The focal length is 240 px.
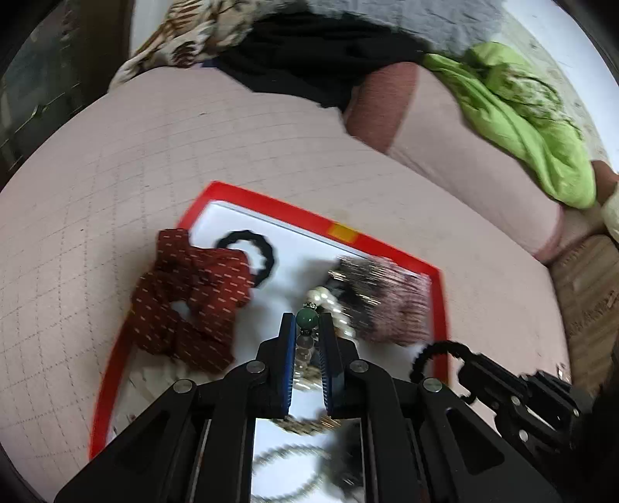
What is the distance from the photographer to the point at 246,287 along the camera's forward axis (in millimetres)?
165

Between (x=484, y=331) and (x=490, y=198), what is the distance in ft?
1.202

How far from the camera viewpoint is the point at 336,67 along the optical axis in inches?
14.63

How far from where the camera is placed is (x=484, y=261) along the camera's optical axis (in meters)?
0.350

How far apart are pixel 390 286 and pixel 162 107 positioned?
0.432 meters

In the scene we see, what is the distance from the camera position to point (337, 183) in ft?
1.016

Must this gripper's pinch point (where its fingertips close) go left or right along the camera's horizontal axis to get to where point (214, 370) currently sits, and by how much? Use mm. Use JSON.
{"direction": "left", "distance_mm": 58}

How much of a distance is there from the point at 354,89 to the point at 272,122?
23.0 centimetres

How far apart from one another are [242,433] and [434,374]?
0.696ft

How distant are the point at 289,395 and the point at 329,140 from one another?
0.389 meters

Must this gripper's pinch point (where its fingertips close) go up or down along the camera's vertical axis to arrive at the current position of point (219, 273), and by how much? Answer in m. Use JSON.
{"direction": "up", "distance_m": 0.025}

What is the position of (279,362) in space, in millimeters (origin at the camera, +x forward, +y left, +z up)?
(84, 11, -39)

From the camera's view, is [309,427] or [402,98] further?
[402,98]

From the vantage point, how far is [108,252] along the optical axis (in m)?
0.161

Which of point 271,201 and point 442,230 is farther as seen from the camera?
point 442,230

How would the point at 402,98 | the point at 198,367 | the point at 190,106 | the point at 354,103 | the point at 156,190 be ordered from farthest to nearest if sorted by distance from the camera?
the point at 354,103, the point at 402,98, the point at 190,106, the point at 156,190, the point at 198,367

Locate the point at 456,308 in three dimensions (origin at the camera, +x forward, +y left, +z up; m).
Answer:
(0.265, -0.195, -0.064)

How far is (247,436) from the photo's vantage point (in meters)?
0.051

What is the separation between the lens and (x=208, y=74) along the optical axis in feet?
1.199

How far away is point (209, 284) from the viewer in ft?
0.485

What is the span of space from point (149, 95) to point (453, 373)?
0.649m

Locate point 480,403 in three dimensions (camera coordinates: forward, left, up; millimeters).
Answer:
(201, -220, -184)

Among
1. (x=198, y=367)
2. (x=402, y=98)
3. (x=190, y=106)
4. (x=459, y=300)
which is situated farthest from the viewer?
(x=402, y=98)

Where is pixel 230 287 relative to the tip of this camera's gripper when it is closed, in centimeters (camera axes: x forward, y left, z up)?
(2.6, 5.2, 1.6)

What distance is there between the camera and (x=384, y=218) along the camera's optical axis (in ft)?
0.998

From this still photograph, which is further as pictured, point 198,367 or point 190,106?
point 190,106

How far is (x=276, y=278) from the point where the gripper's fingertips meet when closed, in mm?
75
